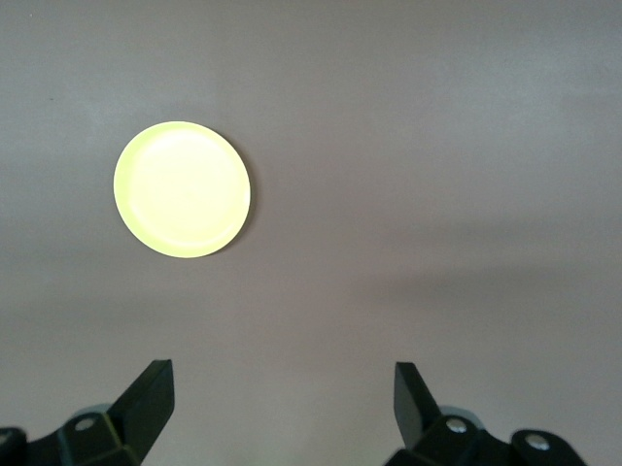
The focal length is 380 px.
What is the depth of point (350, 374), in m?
0.583
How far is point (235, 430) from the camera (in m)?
0.602
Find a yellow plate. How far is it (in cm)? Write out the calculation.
Position in the image: (182, 184)
Opposite edges: (114, 189), (250, 189)
Apparent size = 250 - 114 = 136 px
Real size ≈ 18.6 cm
Depth = focal length · real size / apparent size = 380 · 18.6 / 136 = 52.0 cm
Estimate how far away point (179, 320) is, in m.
0.565
